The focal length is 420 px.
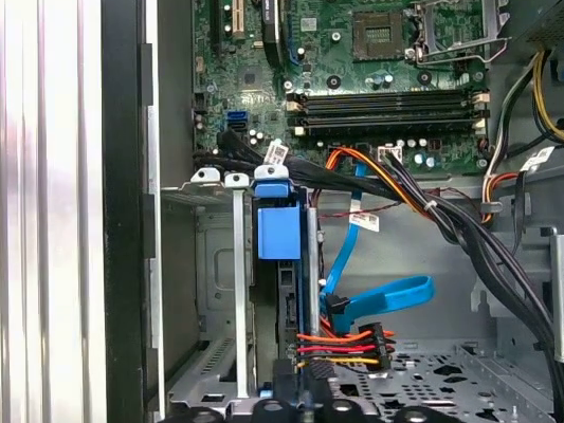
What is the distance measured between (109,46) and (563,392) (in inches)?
11.40

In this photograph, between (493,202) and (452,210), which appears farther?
(493,202)

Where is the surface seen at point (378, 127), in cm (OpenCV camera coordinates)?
(7.4, -6.4, 32.5)

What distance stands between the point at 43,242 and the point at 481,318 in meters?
0.398

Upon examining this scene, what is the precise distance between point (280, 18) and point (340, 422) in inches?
10.38

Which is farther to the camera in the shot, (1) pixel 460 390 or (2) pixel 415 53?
(2) pixel 415 53

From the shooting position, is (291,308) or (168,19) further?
(168,19)

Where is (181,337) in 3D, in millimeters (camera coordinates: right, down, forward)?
(-72, 91, 298)

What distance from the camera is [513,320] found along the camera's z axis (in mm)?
318

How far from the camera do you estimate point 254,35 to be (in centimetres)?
36.0

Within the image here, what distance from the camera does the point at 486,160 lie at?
345mm

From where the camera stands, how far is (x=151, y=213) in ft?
0.677

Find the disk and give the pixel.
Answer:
(280, 277)

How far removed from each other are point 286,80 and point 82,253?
0.242m

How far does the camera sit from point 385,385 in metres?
0.286

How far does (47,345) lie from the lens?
38.1 cm

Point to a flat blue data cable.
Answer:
(381,299)

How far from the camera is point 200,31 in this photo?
363 millimetres

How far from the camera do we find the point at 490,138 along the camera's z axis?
351 millimetres
